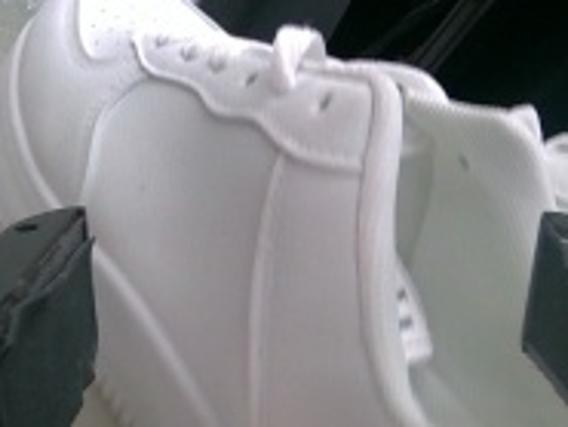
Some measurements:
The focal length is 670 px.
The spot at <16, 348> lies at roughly 75 millimetres from the camera.
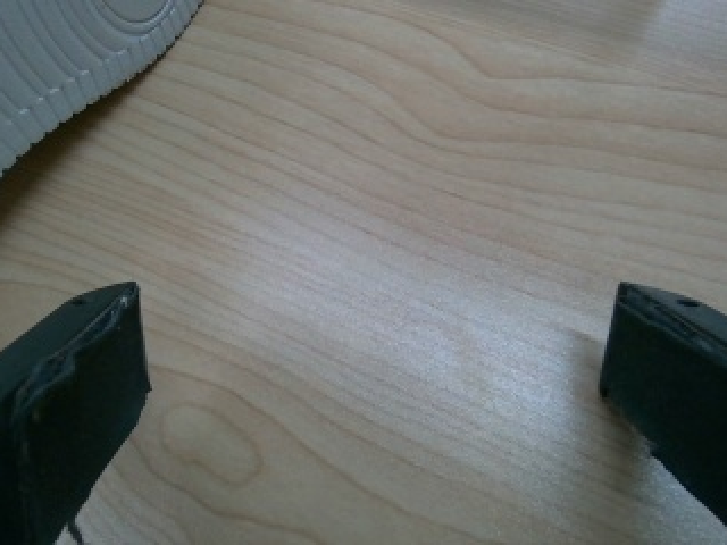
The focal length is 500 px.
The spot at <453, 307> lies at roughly 112 millimetres from the camera.
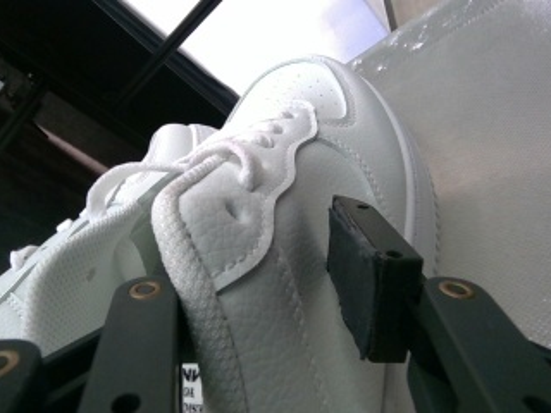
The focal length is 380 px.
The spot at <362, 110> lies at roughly 164 millimetres from the camera.
